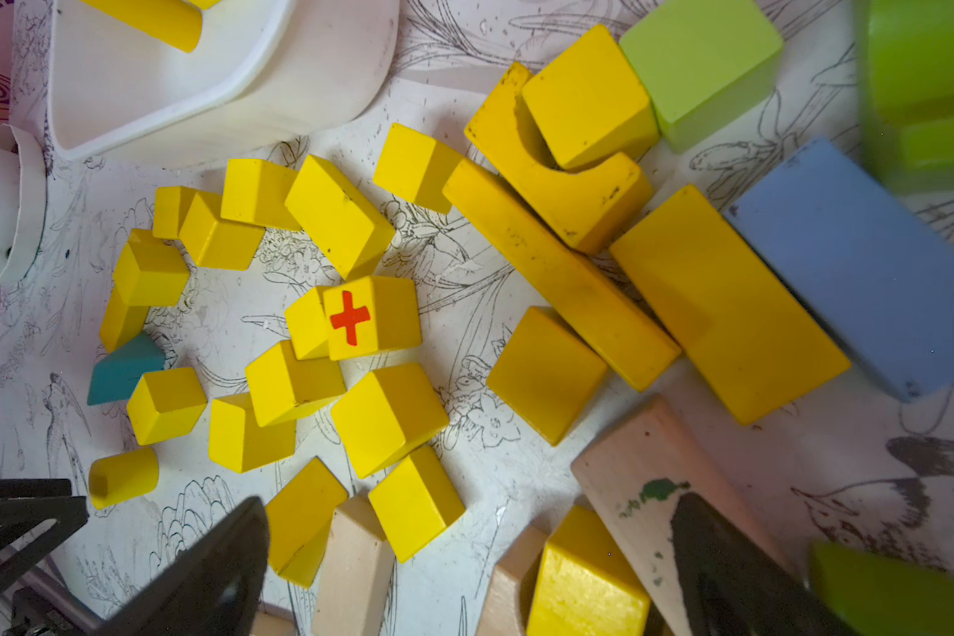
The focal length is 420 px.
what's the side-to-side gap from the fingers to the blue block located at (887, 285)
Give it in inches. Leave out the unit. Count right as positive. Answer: 4.0
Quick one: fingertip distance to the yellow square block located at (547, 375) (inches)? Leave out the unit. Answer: 1.9
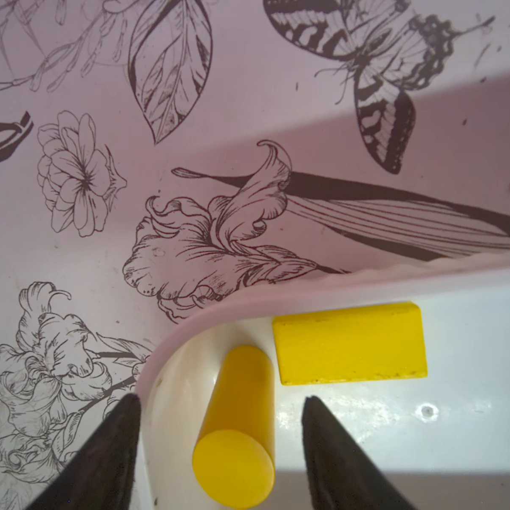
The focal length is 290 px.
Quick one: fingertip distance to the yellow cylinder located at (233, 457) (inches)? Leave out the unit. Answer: 0.7
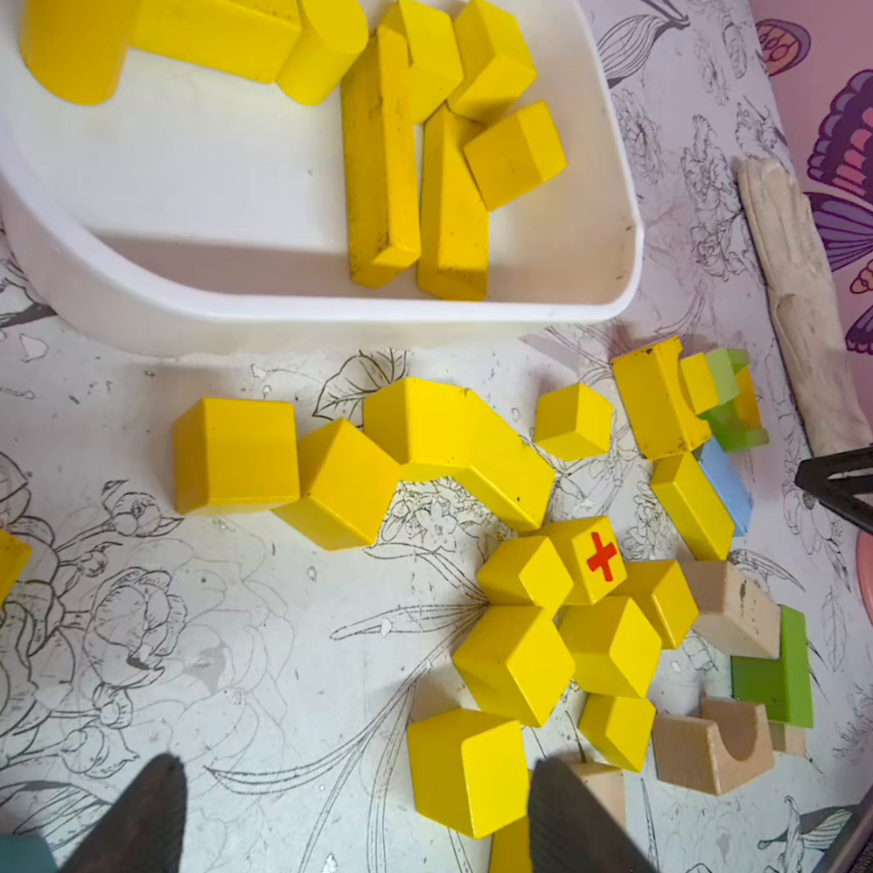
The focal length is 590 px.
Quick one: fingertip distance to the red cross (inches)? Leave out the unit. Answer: 7.6
